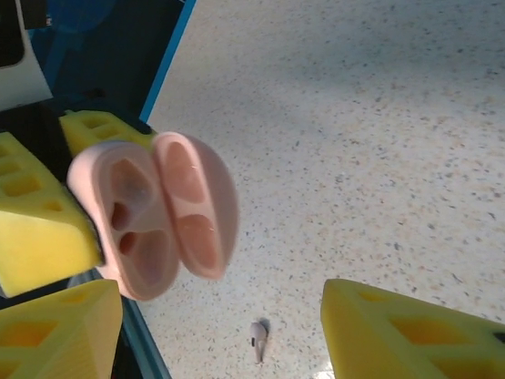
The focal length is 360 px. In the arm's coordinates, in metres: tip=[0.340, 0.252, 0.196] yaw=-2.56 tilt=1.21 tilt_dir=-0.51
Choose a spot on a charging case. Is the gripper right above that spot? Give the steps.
Charging case: at (155, 209)
Going straight down, the gripper lands at: (482, 329)
Offset right in the image ≈ -0.014 m
Offset up in the image ≈ 0.025 m
Image right, in the arm's axes = (cos(yaw), sin(yaw)) = (cos(-2.56), sin(-2.56)) = (-0.836, -0.549)
Image up, in the arm's axes = (-sin(yaw), cos(yaw)) = (0.549, -0.836)
Move = offset right × image right + offset up × image up = -0.014 × (-0.836, -0.549) + 0.025 × (0.549, -0.836) = (0.025, -0.013) m
New position = tip + move = (0.340, 0.252) + (0.025, -0.013) = (0.365, 0.239) m
Distance to move = √(0.025² + (-0.013)²) = 0.028 m
Lined up (within 0.02 m)? 0.028 ≥ 0.02, so no
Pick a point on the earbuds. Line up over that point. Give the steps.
Earbuds: at (258, 338)
Going straight down, the gripper lands at: (482, 329)
Offset right in the image ≈ -0.166 m
Offset up in the image ≈ 0.004 m
Image right, in the arm's axes = (cos(yaw), sin(yaw)) = (cos(-2.56), sin(-2.56)) = (-0.836, -0.549)
Image up, in the arm's axes = (-sin(yaw), cos(yaw)) = (0.549, -0.836)
Move = offset right × image right + offset up × image up = -0.166 × (-0.836, -0.549) + 0.004 × (0.549, -0.836) = (0.141, 0.088) m
New position = tip + move = (0.340, 0.252) + (0.141, 0.088) = (0.481, 0.340) m
Distance to move = √(0.141² + 0.088²) = 0.166 m
Lined up before the move (within 0.02 m)? 0.166 ≥ 0.02, so no
